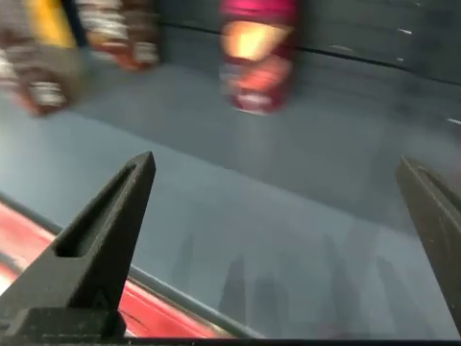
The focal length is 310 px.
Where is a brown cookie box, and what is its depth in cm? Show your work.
Location: (118, 20)
Edges: (86, 35), (157, 35)
Size in the image = 157 - 86 = 71 px
Real size ≈ 10.3 cm
Depth = focal length * real size / size in the image = 310 * 10.3 / 71 = 45.0 cm
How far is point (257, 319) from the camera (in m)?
0.212
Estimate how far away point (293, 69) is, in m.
0.413
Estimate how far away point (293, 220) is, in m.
0.271
